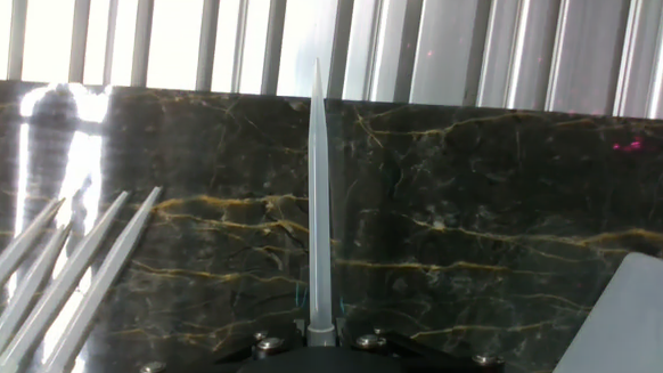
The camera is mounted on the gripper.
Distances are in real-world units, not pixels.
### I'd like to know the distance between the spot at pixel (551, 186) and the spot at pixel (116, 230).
Looks like 26.3 cm.

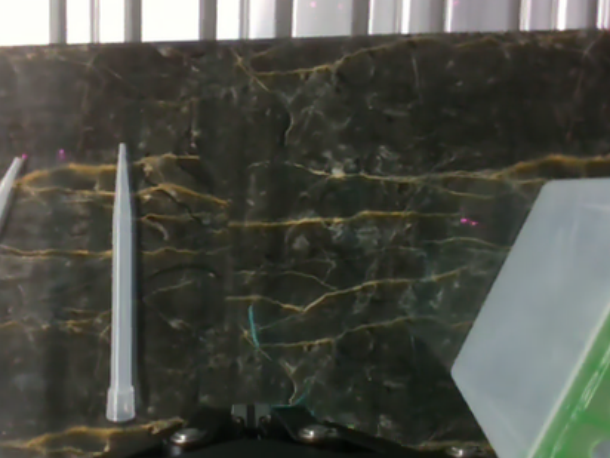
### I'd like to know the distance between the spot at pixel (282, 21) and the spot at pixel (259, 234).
Looks like 11.3 cm.

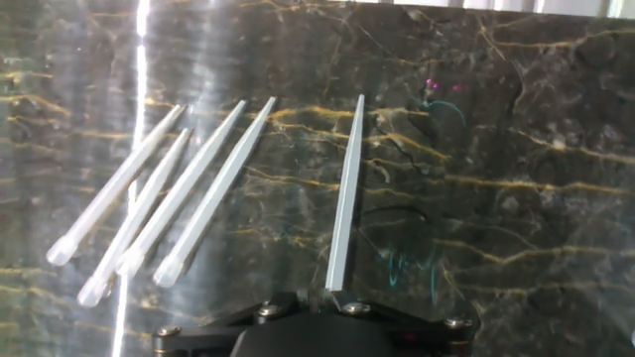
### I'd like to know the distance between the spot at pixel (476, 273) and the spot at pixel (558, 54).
Looks like 13.7 cm.

